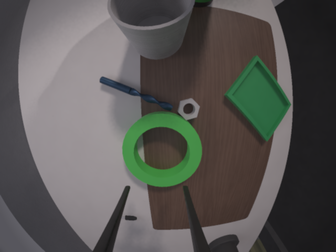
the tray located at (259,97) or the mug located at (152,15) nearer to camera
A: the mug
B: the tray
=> A
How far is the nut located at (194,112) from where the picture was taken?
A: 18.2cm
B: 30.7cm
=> A
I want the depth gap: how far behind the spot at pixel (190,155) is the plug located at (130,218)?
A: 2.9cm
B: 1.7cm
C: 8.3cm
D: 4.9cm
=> D
